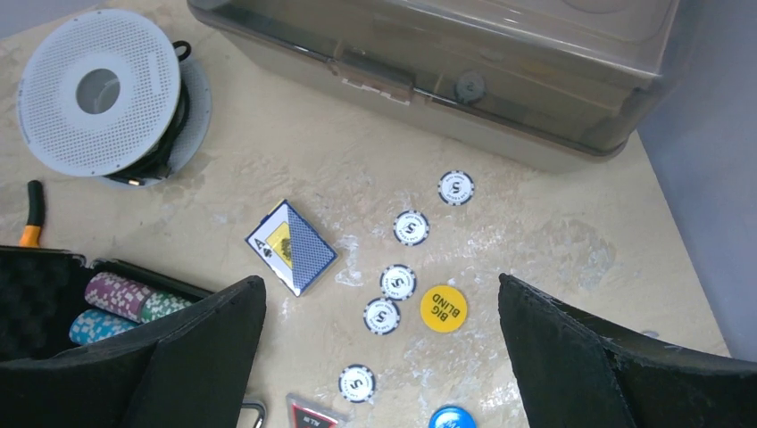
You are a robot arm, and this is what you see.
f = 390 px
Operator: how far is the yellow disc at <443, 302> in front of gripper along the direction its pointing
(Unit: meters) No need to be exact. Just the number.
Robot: 0.14
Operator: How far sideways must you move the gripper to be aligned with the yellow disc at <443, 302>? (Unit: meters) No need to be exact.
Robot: 0.06 right
